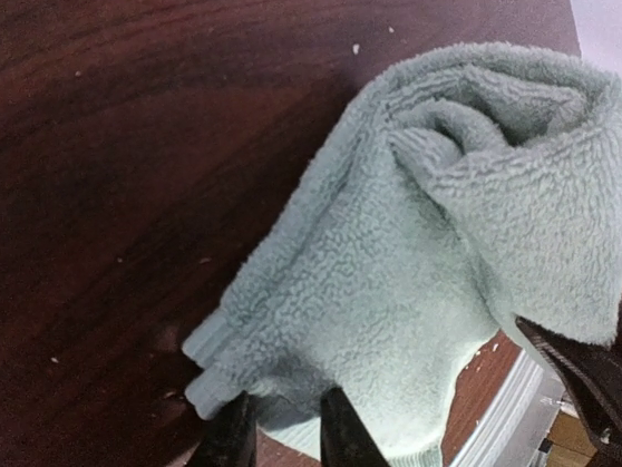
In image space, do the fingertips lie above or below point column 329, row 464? above
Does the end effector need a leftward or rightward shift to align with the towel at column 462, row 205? right
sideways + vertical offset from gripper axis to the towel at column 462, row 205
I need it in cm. 3.8cm to the right, 5.6cm up
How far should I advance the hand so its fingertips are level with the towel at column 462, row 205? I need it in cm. 0.8cm
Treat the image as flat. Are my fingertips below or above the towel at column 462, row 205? below
